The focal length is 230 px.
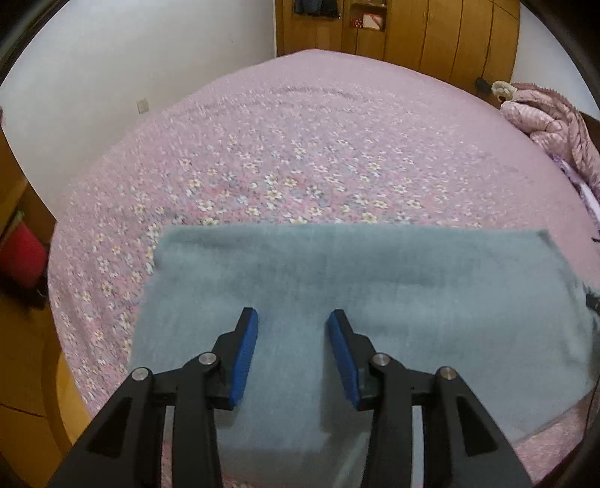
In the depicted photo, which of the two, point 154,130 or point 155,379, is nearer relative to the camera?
point 155,379

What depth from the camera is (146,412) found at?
4.8cm

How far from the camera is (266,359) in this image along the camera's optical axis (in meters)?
0.11

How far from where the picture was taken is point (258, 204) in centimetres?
16.4

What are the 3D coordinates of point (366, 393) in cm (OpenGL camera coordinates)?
(2.5, -4.6, -6.4)

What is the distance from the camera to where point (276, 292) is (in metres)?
0.13

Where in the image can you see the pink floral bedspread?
(300,158)

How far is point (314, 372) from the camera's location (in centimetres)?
10.7

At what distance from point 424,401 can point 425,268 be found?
92mm

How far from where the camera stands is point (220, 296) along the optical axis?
12.8cm

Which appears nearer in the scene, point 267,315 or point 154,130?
point 267,315

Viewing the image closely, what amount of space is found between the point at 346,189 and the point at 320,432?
16.4cm

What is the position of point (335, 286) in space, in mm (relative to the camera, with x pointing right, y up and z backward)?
(25, -18, -131)

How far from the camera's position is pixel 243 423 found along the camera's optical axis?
93mm

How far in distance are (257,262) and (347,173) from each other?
0.382 feet

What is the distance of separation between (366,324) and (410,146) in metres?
0.23

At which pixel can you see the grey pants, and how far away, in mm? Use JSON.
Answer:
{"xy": [375, 311], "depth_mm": 123}

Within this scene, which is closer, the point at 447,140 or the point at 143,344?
the point at 143,344

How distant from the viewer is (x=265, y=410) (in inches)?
3.82
